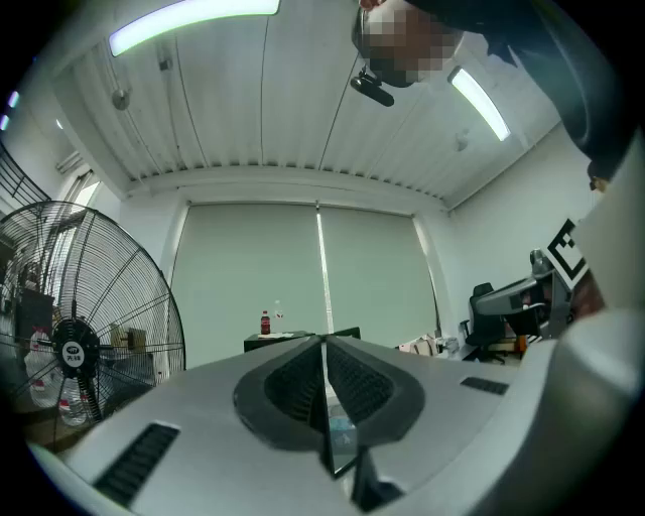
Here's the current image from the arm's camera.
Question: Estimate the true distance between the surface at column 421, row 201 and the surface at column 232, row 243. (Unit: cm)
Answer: Close to 324.7 cm.

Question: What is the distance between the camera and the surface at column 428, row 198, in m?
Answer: The camera is 2.633 m from the surface at column 428, row 198.

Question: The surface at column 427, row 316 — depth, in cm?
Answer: Roughly 203.9 cm.

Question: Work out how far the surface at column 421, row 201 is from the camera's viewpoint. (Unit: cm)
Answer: Maybe 252.8 cm.

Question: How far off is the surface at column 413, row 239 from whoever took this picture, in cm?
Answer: Maybe 248.6 cm.

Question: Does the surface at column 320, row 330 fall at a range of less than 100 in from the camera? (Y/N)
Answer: Y

